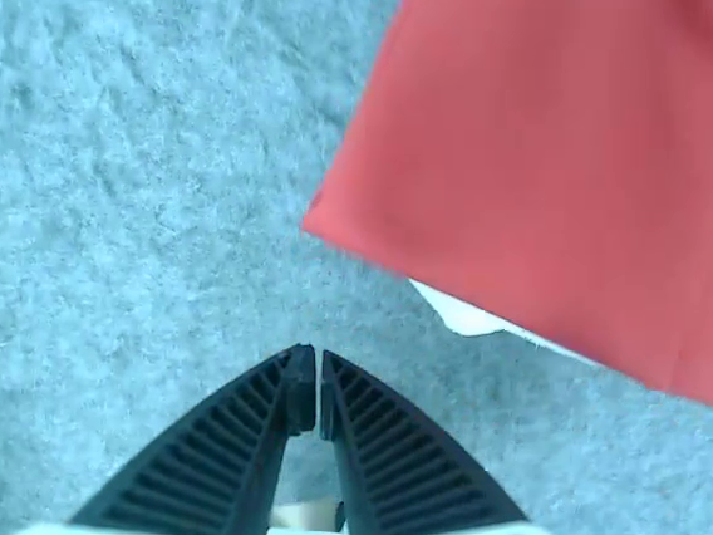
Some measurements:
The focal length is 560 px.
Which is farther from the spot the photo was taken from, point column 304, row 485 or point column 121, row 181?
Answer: point column 304, row 485
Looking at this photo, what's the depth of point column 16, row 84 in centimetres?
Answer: 21.8 centimeters
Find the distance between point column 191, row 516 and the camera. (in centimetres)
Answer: 8.4 centimeters
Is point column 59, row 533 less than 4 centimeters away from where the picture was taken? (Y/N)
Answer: N
